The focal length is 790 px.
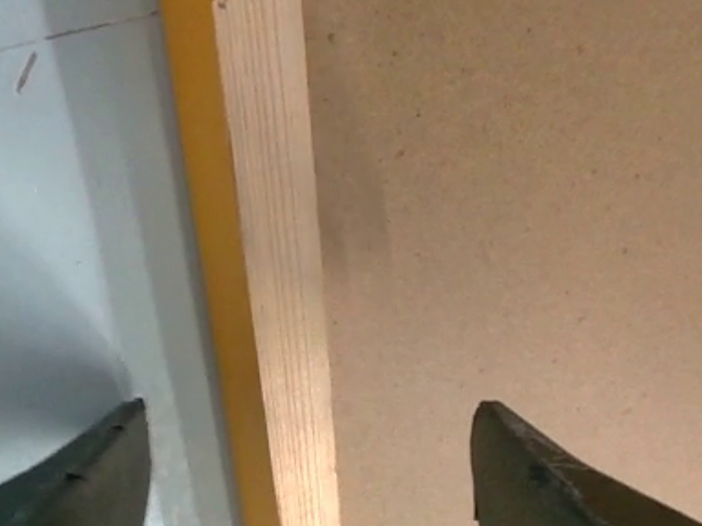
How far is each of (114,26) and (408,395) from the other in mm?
105

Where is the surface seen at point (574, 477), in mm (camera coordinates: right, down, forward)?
(29, 28, 103)

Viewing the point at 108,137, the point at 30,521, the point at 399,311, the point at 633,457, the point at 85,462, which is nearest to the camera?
the point at 30,521

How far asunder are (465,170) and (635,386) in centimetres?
11.2

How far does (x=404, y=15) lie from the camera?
14.9 cm

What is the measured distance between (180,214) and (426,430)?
0.286 feet

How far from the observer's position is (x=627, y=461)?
0.842 ft

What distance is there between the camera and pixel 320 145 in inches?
5.81

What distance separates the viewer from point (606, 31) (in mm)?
181

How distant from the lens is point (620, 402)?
242mm

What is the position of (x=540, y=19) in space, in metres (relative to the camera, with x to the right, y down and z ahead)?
(0.039, -0.050, 0.168)

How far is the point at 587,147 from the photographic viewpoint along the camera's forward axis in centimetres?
19.1

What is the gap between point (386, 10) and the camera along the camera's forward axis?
5.74 inches

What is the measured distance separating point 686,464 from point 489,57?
0.620 ft

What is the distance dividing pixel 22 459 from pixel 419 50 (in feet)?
0.348

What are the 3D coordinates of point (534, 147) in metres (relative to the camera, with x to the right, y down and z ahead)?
(0.041, -0.026, 0.181)

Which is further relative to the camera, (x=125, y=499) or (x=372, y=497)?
(x=372, y=497)

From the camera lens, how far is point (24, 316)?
130 millimetres

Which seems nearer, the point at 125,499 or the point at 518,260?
the point at 125,499

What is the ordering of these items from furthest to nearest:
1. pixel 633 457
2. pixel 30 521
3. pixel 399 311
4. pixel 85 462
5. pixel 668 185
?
pixel 633 457, pixel 668 185, pixel 399 311, pixel 85 462, pixel 30 521

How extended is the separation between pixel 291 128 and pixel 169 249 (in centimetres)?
3.2

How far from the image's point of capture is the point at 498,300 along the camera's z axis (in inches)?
7.54

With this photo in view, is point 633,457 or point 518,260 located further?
point 633,457
